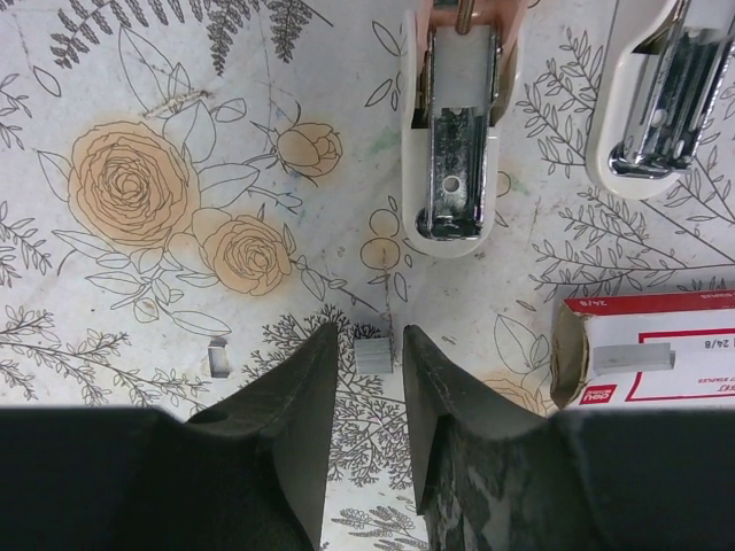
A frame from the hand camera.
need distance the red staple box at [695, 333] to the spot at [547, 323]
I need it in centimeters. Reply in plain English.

Around 4.2 centimetres.

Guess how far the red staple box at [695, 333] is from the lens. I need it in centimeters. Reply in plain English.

The camera is 13.5 centimetres from the red staple box at [695, 333].

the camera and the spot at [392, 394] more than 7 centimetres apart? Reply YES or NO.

YES

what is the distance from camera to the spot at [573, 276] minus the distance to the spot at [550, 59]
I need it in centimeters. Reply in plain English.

Around 2.2 centimetres, I think.

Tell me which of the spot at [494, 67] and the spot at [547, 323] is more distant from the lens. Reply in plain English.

The spot at [547, 323], I'd say.

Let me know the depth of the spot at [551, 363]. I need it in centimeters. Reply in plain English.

It's about 15.6 centimetres away.

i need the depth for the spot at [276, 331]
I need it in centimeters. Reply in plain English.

The spot at [276, 331] sits about 15.5 centimetres away.

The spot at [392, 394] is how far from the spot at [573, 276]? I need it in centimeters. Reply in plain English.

It comes to 7.5 centimetres.

